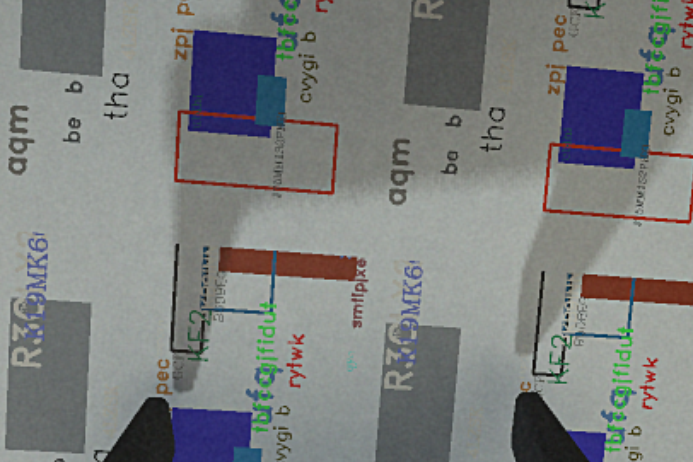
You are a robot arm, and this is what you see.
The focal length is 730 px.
end effector line-up move for the sheet of paper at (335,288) - left: 0.2 cm, up: 2.0 cm
end effector line-up move for the point at (410,113) - right: 1.6 cm, up: 5.7 cm
end effector line-up move for the point at (669,17) - right: 7.9 cm, up: 7.6 cm
the sheet of paper along-axis offset from the fingertips - 2.6 cm
remaining stroke from the jaw tips to the point at (410,113) - 4.4 cm
the point at (669,17) along-axis offset from the fingertips - 5.8 cm
